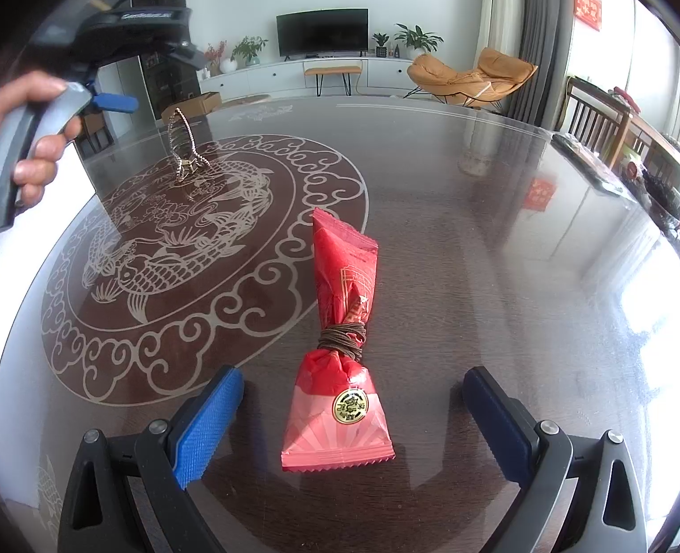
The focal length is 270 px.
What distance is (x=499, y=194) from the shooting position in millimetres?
203

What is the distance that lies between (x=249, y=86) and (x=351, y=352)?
3.109 m

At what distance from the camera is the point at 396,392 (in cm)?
10.8

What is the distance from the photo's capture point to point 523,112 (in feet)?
5.432

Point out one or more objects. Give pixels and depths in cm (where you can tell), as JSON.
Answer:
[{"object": "pale fish-and-cloud medallion", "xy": [203, 261], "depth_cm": 16.5}, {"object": "red packet", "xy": [341, 341], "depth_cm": 9.3}, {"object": "glass-topped brown table", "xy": [457, 235]}]

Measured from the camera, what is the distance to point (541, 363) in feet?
0.353

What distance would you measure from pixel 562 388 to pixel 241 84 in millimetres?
3203

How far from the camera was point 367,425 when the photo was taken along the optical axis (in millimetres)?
73

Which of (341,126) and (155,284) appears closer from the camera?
(155,284)

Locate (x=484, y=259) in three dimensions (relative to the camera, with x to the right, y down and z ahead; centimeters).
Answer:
(9.1, -1.2, 15.5)

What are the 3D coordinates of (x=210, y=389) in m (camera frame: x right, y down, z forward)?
(-0.049, 0.042, 0.088)

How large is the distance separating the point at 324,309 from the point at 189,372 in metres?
0.079

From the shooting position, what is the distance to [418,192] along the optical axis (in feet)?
0.664

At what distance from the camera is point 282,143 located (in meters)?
0.280

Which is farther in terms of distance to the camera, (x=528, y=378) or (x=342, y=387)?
(x=528, y=378)

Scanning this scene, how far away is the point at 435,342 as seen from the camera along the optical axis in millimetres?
122

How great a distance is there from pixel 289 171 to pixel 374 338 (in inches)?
6.90

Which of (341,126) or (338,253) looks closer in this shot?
(338,253)
